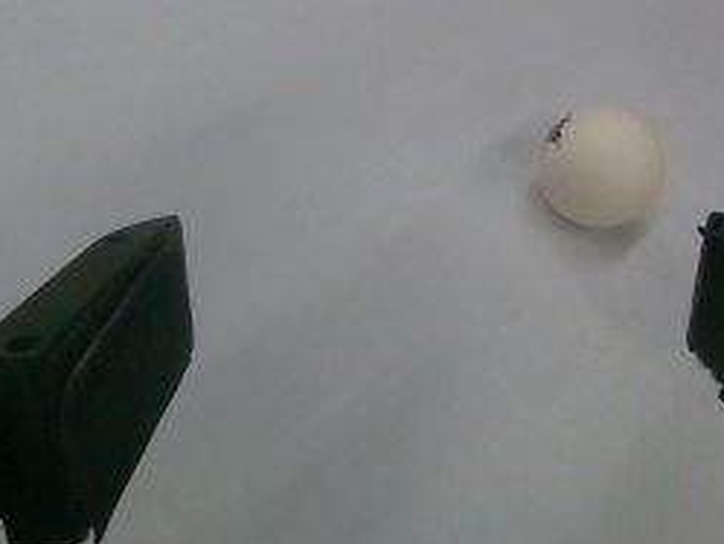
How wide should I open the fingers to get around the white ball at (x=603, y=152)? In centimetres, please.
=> Somewhere near 3.7 centimetres.
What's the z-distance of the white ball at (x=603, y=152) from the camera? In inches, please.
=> Roughly 7.6 inches.
